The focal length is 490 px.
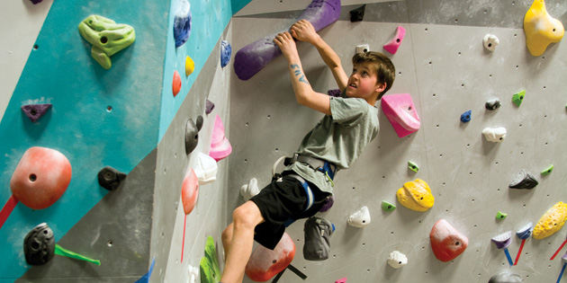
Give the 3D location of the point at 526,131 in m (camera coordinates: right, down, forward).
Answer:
(1.45, -0.06, 2.94)

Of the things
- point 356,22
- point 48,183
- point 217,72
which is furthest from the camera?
point 356,22

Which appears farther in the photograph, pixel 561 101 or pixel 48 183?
pixel 561 101

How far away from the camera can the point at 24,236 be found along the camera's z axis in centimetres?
133

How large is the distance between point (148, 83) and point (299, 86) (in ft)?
3.23

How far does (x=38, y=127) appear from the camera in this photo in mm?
1312

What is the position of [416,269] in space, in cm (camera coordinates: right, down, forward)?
(81, 79, 301)

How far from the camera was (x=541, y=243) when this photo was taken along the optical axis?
3182 mm

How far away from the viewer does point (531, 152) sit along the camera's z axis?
2.98m

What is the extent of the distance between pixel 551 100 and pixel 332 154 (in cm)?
160

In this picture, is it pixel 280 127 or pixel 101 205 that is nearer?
pixel 101 205

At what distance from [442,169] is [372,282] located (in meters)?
0.81

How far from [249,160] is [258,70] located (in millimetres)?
510

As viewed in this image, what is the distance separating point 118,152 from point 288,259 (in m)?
1.60

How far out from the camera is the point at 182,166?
1645mm

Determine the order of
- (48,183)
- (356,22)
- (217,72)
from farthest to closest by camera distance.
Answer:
1. (356,22)
2. (217,72)
3. (48,183)

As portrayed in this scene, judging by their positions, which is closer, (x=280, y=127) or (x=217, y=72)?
(x=217, y=72)

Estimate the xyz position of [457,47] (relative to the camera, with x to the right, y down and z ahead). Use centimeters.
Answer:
(97, -53, 274)

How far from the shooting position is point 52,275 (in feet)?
4.43

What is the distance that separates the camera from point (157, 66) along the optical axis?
132cm

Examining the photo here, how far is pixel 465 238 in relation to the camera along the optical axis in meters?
2.98

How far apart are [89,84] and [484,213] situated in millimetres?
2506

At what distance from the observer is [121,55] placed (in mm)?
1312
